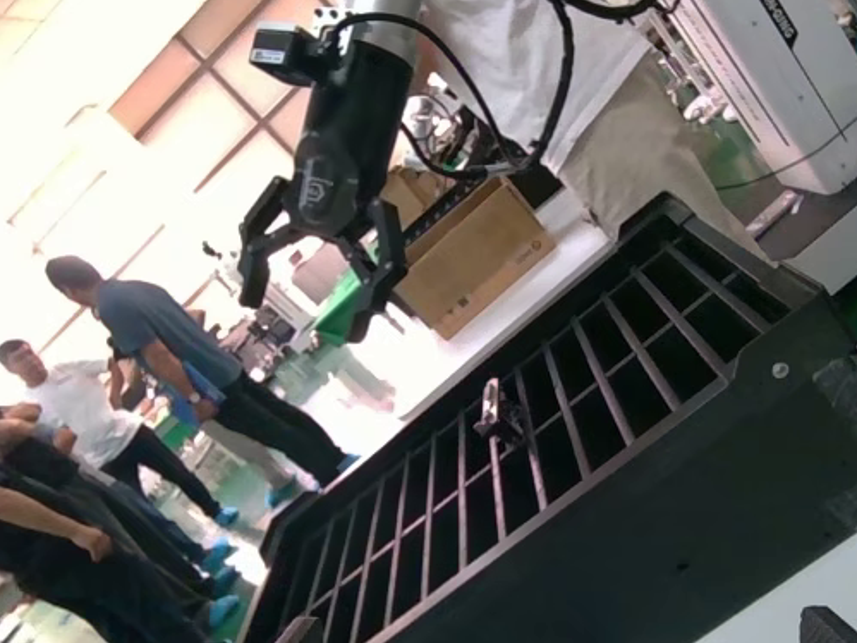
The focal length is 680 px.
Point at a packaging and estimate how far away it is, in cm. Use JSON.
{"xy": [480, 250], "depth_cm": 135.7}
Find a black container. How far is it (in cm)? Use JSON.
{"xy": [495, 585], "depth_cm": 41.7}
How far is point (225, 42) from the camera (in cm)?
603.4
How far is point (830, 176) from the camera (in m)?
1.601
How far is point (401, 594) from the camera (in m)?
0.536
